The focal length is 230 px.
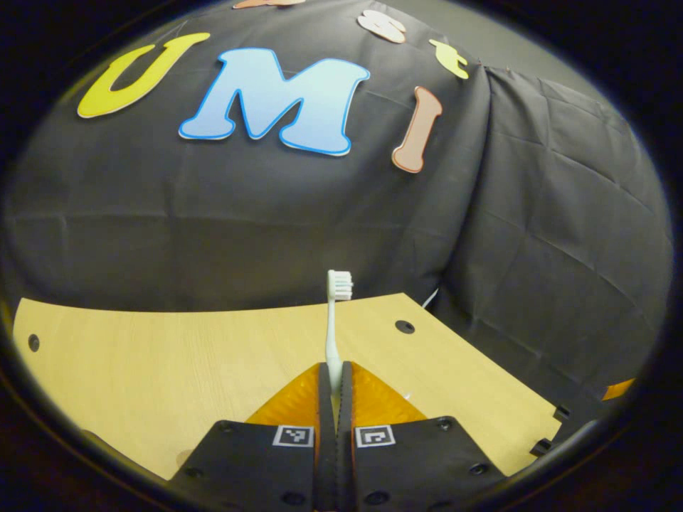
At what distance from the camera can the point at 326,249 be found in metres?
0.675

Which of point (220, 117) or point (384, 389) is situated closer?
point (384, 389)

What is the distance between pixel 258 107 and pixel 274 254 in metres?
0.451

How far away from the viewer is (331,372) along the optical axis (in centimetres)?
12.0

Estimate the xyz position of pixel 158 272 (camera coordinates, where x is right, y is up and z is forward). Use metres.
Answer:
(-0.457, -0.046, 0.424)

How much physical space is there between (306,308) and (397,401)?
0.487 m

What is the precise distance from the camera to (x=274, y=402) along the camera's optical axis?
0.262 feet

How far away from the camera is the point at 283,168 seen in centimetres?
51.5

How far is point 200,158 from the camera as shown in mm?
402

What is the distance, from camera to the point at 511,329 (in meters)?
0.655

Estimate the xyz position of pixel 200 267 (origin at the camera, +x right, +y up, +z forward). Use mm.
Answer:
(-358, -31, 491)

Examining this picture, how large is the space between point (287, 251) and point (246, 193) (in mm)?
212

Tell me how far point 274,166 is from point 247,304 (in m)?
0.438

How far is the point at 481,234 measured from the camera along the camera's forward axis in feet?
2.660

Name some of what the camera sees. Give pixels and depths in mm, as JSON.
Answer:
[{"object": "white toothbrush", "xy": [332, 354], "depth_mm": 138}]

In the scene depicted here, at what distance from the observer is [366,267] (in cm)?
79.3

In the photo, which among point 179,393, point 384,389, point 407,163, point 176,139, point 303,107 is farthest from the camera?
point 407,163

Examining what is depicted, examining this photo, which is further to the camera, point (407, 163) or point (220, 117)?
point (407, 163)
